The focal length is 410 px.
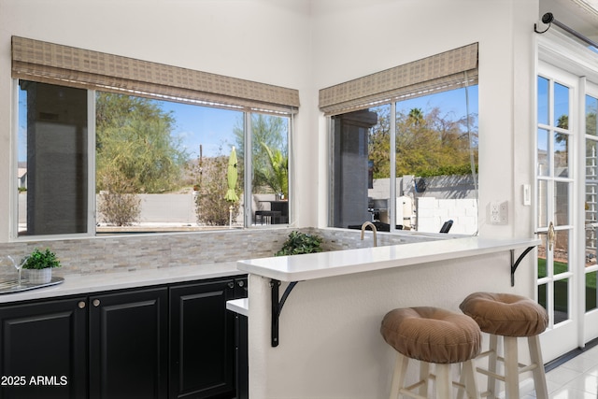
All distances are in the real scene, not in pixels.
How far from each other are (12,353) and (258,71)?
2.70 metres

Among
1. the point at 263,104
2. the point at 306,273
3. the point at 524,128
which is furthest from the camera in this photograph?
the point at 263,104

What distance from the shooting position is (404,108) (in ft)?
10.9

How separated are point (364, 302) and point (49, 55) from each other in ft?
8.12

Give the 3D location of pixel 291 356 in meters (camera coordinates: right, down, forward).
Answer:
(-0.03, 0.61, 1.60)

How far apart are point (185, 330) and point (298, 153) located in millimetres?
1966

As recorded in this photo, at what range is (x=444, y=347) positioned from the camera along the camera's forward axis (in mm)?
1550

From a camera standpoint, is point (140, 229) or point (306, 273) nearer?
point (306, 273)

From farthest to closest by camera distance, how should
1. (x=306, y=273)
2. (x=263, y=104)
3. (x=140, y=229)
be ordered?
(x=263, y=104)
(x=140, y=229)
(x=306, y=273)

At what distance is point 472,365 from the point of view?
183 cm

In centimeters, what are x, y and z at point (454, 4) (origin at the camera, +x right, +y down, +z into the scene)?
(107, -135, 285)

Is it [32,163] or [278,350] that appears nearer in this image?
[278,350]

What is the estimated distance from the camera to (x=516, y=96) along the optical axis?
8.37ft

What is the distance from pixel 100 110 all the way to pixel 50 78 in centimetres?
36

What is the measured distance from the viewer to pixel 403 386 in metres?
1.76

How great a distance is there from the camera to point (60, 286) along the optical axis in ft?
7.76

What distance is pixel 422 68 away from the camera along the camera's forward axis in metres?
3.02

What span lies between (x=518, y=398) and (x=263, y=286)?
4.79ft

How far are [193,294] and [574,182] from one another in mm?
3108

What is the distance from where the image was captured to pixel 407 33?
10.4ft

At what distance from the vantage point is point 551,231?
2.97m

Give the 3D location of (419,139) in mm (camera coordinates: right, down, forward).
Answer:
(935, -466, 3219)

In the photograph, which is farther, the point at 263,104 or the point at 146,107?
the point at 263,104
